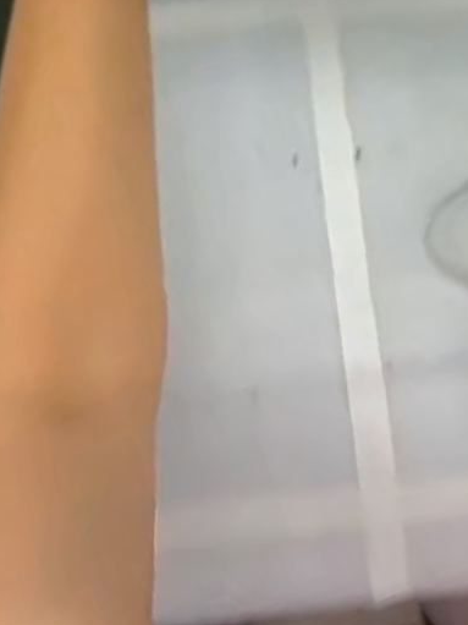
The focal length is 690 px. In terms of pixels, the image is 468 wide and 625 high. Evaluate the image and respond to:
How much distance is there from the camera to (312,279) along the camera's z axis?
369mm

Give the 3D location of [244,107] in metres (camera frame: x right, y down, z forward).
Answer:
(0.006, -0.114, 0.378)

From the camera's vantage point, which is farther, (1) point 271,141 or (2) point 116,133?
(1) point 271,141

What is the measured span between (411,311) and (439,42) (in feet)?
0.479

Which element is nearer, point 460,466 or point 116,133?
point 116,133

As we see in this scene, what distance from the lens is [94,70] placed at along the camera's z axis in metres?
0.270

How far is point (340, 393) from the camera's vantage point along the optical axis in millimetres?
362

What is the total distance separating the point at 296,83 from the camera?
374 millimetres

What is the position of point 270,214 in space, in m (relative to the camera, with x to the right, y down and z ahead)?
(0.020, -0.053, 0.375)

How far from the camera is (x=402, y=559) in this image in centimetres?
35.4

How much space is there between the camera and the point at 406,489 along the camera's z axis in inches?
14.00

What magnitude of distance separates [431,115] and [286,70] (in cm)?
8.4

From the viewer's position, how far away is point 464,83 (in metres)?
0.352

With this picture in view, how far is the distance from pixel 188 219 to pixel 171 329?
0.061 metres

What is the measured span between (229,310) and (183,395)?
0.049 meters

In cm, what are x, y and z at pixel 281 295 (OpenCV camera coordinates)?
(2.5, -0.9, 37.0)

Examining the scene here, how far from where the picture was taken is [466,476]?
0.355 metres

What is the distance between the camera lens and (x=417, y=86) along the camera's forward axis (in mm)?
362

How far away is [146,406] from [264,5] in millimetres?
234

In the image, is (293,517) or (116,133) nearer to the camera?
(116,133)

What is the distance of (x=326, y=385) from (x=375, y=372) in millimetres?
27
